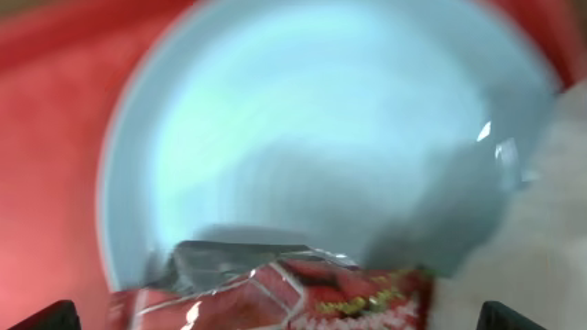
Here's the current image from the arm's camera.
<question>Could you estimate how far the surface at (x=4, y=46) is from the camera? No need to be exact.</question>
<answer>0.16 meters</answer>
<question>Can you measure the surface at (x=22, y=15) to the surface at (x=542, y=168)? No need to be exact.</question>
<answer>0.19 meters</answer>
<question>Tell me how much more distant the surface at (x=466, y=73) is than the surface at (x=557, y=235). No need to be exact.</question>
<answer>0.04 meters</answer>
